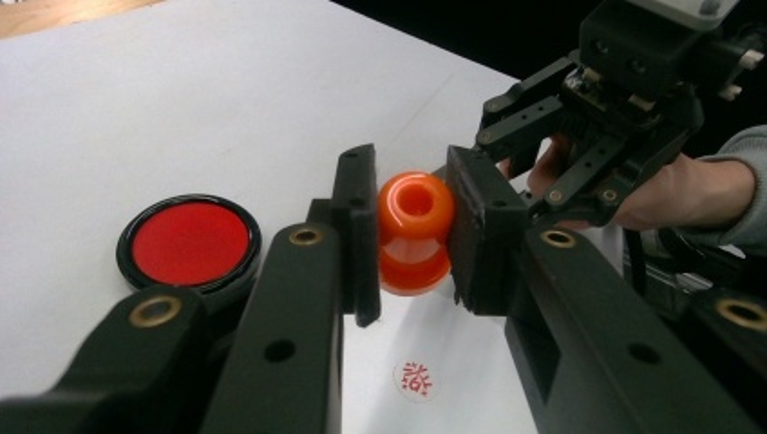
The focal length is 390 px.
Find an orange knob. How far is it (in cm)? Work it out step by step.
Location: (416, 208)
Edges: (416, 172), (416, 293)
Size in pixels = 293 - 172 = 121 px
Real size ≈ 3.1 cm
Distance from the camera = focal length · real size / size in pixels = 390 · 3.1 / 121 = 10.0 cm
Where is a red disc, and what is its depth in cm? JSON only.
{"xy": [190, 241], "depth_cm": 20.4}
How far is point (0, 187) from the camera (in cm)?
21.2
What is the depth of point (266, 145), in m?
0.29
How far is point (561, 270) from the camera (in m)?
0.07
